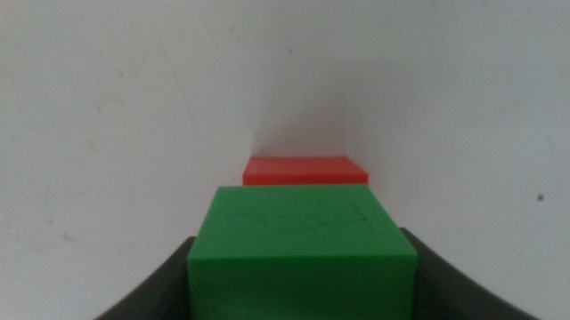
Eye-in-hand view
From the viewpoint of this shot, is the green cube located at (303, 258) under 60 mm away? Yes or no? -> no
Give an estimate of the distance between pixel (255, 89) and the red cube located at (305, 171). Measure in millimetres. -> Approximately 49 mm.
What distance separates the red cube located at (305, 171) from the camera? Measure in millimetres. -> It's about 186 mm away.
What's the depth to pixel (255, 89)? Measure in millimetres. -> Somewhere near 199 mm.
What's the camera's distance to pixel (16, 304)? Measure in millimetres. -> Roughly 207 mm.
